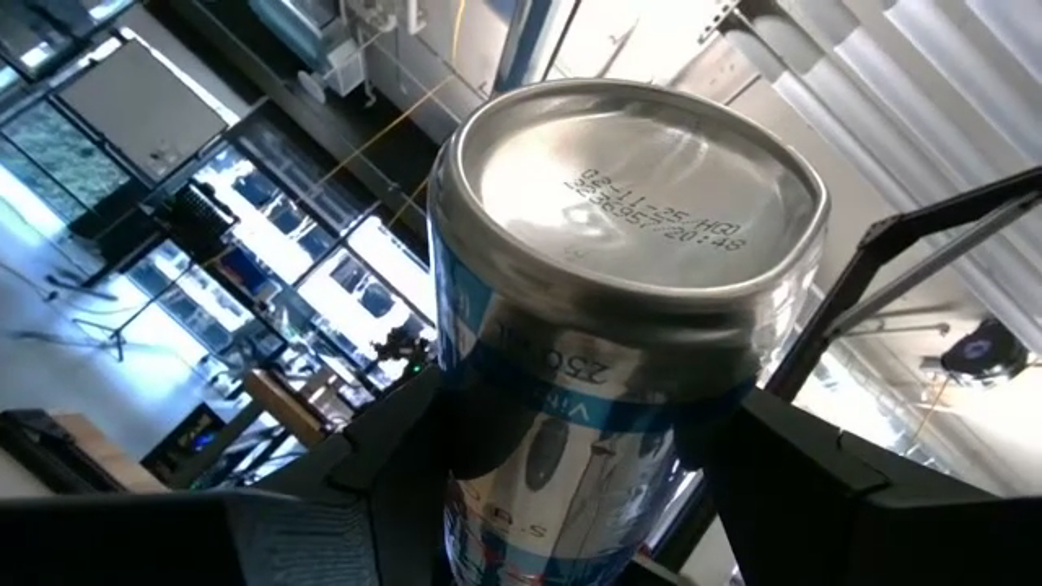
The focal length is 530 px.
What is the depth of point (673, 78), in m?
2.451
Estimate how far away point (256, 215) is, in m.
3.795
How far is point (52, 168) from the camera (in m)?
3.404
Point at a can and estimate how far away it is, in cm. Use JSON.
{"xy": [627, 212], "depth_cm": 7.4}
